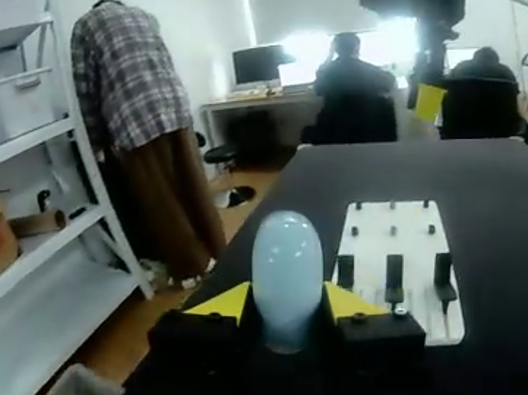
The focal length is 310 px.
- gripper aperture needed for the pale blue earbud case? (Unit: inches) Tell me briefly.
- It measures about 1.0 inches.
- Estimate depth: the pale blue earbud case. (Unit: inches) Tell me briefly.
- 4.0 inches or so.
